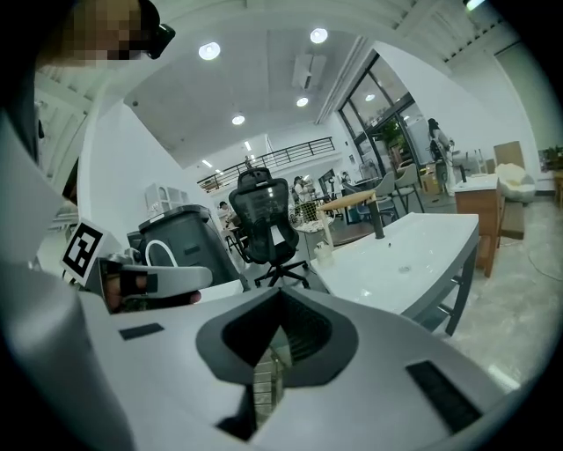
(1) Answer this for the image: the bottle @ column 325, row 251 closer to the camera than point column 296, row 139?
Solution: yes
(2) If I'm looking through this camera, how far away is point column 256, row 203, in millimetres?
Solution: approximately 1056 mm
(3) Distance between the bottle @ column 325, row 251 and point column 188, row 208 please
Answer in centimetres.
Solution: approximately 95.1 cm
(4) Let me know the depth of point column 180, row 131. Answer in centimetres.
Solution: approximately 385.7 cm
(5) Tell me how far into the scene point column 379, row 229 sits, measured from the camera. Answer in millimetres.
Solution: approximately 535 mm
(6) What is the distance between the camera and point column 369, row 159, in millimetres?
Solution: approximately 4355 mm
